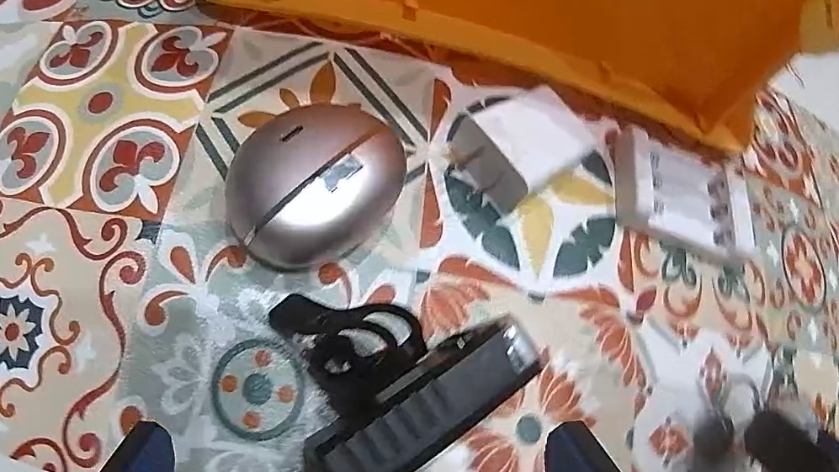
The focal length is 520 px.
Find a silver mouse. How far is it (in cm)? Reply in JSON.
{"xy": [315, 177], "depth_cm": 15.3}
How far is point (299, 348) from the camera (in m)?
0.165
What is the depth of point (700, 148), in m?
0.226
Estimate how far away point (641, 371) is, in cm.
17.9
